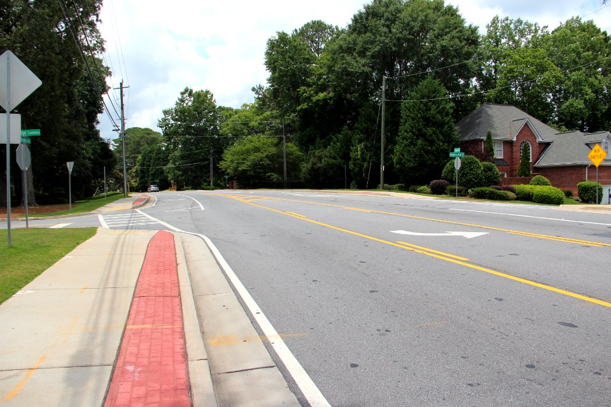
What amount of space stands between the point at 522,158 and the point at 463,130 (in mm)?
6234

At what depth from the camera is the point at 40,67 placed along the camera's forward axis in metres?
24.7

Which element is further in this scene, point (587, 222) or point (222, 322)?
point (587, 222)

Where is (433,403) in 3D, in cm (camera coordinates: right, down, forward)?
(99, 154, 334)

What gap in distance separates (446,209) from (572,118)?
4583cm

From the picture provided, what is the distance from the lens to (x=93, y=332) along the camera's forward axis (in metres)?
4.59

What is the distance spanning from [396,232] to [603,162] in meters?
35.9

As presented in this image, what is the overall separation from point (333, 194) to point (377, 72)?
51.8ft

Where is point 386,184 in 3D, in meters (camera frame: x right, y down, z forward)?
(8.32, -2.01, 44.81)

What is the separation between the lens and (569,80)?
5234 cm

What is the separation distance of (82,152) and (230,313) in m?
35.4

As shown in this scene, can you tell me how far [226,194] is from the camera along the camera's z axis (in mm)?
38906

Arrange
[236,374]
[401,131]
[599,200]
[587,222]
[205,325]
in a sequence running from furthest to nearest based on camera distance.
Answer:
1. [401,131]
2. [599,200]
3. [587,222]
4. [205,325]
5. [236,374]

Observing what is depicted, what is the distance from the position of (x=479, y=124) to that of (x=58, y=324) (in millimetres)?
43292

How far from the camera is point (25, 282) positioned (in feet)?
21.0

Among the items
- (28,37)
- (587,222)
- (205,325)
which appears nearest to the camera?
(205,325)

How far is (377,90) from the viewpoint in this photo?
47.6m

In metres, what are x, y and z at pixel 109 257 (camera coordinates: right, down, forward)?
(-3.93, 1.09, 8.69)

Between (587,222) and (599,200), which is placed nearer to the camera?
(587,222)

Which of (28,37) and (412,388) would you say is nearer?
(412,388)

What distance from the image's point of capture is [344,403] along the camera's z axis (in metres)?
3.38

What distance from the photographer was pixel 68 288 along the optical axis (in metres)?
6.27

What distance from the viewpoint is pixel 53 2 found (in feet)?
82.3
